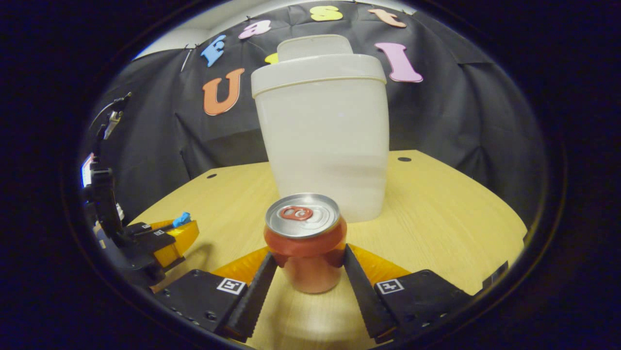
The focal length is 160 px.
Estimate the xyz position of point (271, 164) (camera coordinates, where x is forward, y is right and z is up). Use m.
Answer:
(0.233, -0.063, 0.027)

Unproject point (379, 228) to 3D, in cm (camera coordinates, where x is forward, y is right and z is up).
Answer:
(22.5, 11.1, -9.1)

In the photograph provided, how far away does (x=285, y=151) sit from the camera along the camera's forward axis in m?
0.210

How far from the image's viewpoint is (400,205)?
0.888 ft

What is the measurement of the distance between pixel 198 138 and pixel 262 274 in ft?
3.273

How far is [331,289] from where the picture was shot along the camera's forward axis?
0.443 ft

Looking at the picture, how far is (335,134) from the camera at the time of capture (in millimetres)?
190

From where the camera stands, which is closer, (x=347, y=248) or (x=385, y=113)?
(x=347, y=248)

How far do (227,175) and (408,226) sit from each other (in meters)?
0.674

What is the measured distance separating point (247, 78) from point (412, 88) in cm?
80.9

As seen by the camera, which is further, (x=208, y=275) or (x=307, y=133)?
(x=307, y=133)

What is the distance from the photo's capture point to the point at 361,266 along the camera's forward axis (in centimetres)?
9.7

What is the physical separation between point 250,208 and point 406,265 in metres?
0.327

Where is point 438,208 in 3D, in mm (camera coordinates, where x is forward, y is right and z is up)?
(230, 257, -66)

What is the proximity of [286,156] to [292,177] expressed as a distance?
0.036 meters

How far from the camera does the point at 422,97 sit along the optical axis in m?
0.468

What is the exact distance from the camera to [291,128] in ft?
0.633

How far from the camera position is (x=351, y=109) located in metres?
0.171

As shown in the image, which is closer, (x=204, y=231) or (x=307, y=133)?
(x=307, y=133)

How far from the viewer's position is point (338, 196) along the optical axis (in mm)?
234

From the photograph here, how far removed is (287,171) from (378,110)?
6.31 inches

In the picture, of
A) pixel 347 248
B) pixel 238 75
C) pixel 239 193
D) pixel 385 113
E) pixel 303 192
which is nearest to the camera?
pixel 347 248

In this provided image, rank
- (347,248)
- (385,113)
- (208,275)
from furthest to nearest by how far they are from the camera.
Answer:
(385,113) → (347,248) → (208,275)
